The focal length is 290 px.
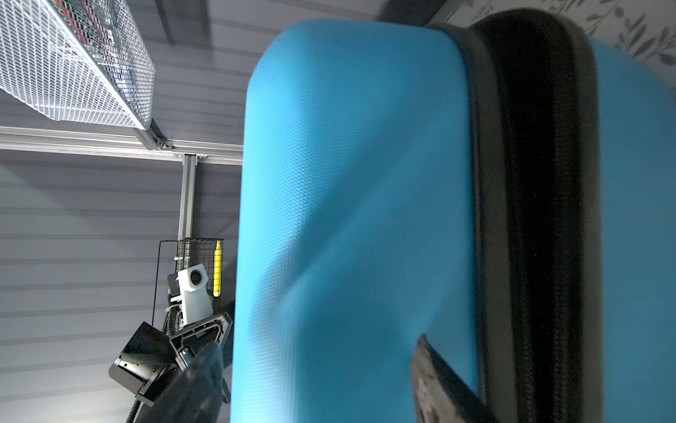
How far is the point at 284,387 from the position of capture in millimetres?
93

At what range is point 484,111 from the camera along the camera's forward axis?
11.2 cm

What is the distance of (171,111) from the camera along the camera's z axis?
0.598 m

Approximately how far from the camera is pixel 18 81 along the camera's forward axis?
0.266m

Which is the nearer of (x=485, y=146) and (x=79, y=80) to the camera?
(x=485, y=146)

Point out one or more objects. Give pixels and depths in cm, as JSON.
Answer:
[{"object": "luggage", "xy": [345, 212], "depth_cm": 9.8}]

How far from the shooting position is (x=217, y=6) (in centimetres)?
34.1

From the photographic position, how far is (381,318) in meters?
0.099

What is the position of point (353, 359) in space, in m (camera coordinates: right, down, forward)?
(0.005, 0.045, 0.096)

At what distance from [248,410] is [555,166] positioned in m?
0.137

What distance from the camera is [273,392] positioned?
9.4 cm

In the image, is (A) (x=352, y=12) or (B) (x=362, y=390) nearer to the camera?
(B) (x=362, y=390)

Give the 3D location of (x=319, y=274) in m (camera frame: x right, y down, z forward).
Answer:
(-0.007, 0.019, 0.095)

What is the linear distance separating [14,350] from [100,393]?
0.697 feet

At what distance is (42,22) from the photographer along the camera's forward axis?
207 mm

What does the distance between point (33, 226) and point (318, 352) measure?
937 millimetres

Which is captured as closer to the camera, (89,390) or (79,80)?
(79,80)

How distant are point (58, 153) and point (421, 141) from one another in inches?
37.99
